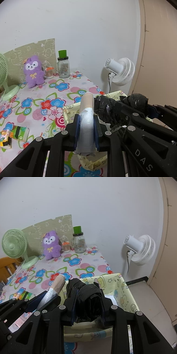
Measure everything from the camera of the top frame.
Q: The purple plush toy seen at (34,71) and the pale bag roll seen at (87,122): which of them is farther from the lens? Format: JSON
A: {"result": "purple plush toy"}
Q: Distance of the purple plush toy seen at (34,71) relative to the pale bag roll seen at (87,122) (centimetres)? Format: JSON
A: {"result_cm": 51.4}
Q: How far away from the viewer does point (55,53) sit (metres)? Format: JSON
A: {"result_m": 0.576}
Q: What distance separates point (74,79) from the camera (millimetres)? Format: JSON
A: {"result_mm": 544}
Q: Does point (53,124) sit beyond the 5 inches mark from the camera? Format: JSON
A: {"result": true}
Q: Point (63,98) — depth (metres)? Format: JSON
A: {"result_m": 0.380}
